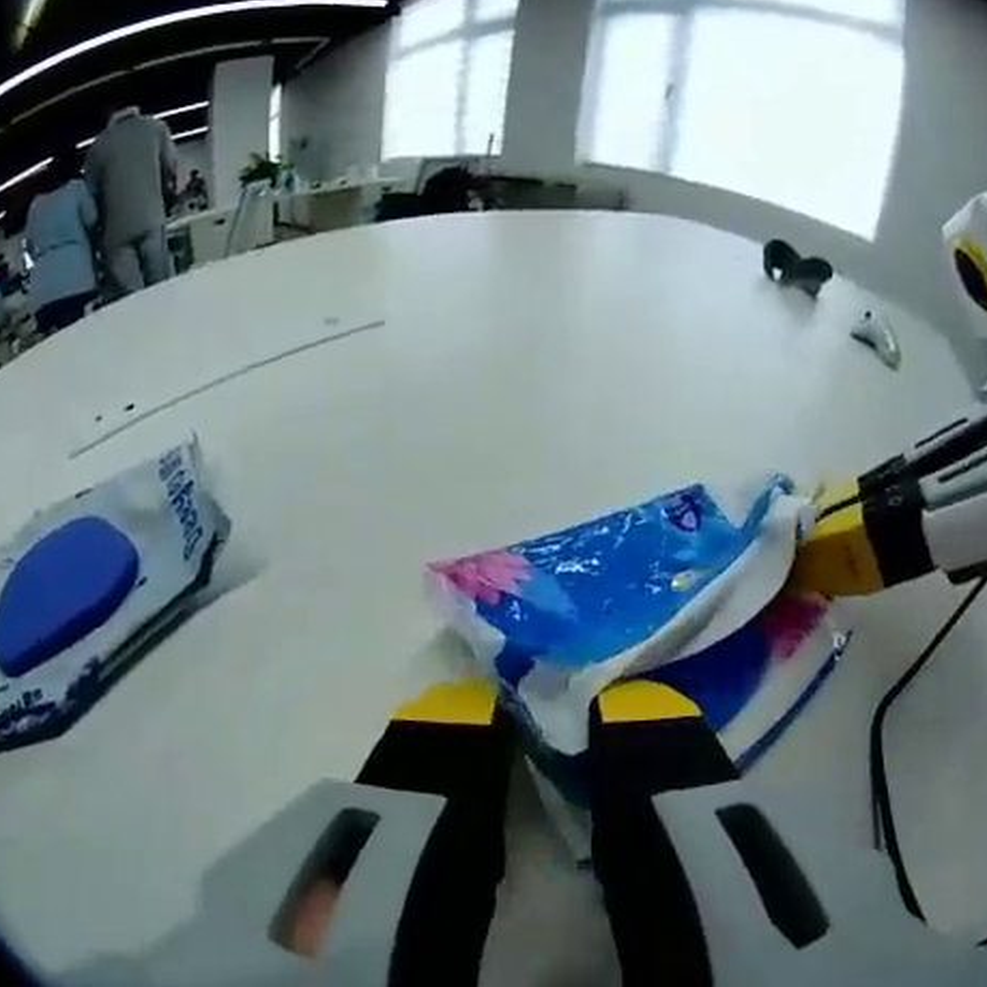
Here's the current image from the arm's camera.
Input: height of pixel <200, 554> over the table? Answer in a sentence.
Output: Its height is 1.8 cm.
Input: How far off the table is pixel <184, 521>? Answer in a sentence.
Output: Its height is 1.6 cm.
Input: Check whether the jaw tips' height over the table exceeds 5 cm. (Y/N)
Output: N
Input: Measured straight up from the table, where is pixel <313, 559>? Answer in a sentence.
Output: It's 0.0 cm up.
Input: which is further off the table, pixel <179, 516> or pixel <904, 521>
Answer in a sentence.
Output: Pixel <904, 521> is higher.
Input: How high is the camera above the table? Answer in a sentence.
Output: The camera is at 14.4 cm.
